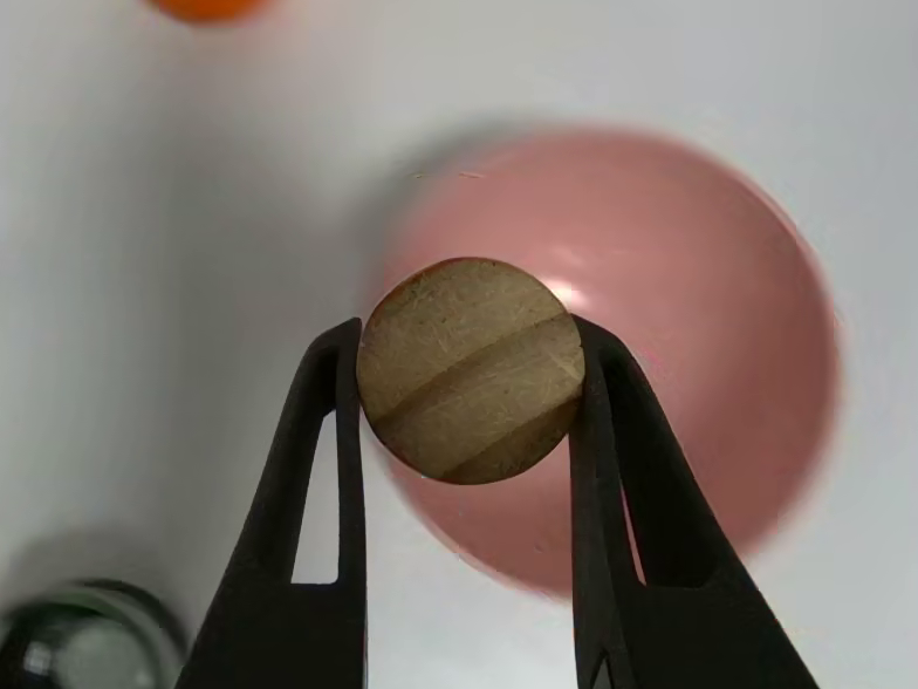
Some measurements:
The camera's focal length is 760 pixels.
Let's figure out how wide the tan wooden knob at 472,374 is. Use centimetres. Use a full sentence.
To fit around the tan wooden knob at 472,374, the fingers should spread 3.1 centimetres.
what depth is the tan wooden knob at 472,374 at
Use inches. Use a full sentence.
The z-distance from the camera to the tan wooden knob at 472,374 is 4.1 inches.
